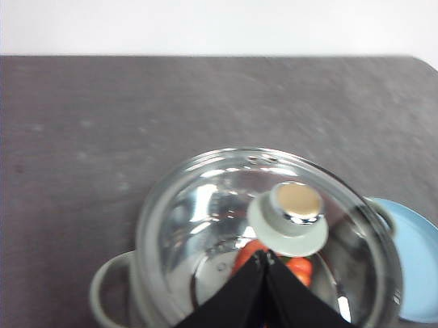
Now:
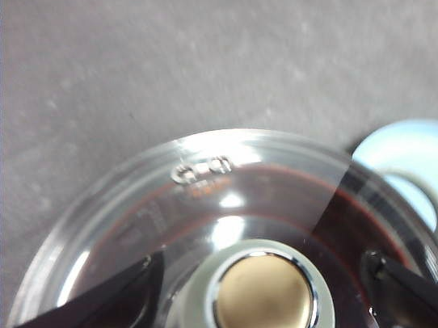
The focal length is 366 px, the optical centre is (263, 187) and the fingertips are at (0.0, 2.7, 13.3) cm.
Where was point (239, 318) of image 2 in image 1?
[289, 203]
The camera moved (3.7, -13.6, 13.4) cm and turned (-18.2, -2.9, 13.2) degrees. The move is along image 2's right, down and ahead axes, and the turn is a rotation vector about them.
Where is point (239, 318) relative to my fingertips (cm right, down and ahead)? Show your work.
Match in image 1: (289, 203)
Lens distortion: small
With the camera's turn undone = (289, 203) rotated by (18.2, 2.9, -13.2) degrees = (298, 76)
Shift in y = 76 - 318 = -242 px
Pixels from centre = 76 - 187 = -111 px
Depth = (focal length · move down - pixels from centre · move ahead) / shift = (366 · (-13.6) - (-111) · 13.4) / (-242) = (-4977.6 - (-1487.4)) / (-242) = -3490.2 / (-242) = 14.4 cm
Right of the camera = (x - centre x) · depth / focal length = (239 - 263) · 14.4 / 366 = -0.9 cm
Down from the camera = (y - centre y) · depth / focal length = (318 - 187) · 14.4 / 366 = 5.2 cm
Offset = (right, down, depth) - fingertips = (-0.9, 5.2, 14.4) - (0.0, 2.7, 13.3) = (-0.9, 2.5, 1.1) cm
Between the fingers? no
